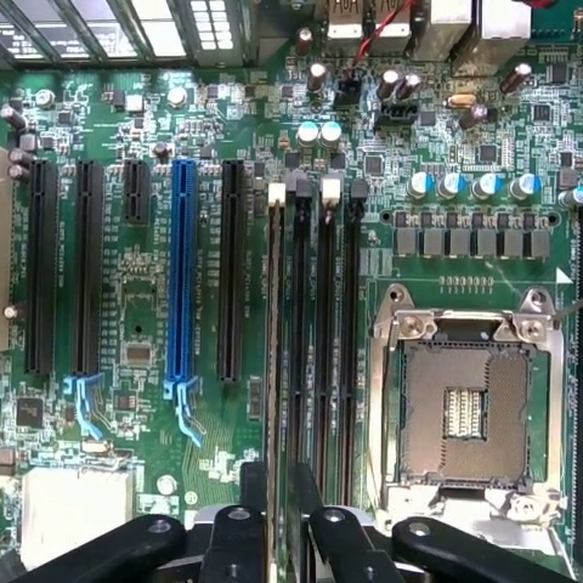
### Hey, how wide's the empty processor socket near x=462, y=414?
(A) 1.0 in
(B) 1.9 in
(B) 1.9 in

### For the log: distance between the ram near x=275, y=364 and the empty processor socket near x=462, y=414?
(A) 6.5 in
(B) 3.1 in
(B) 3.1 in

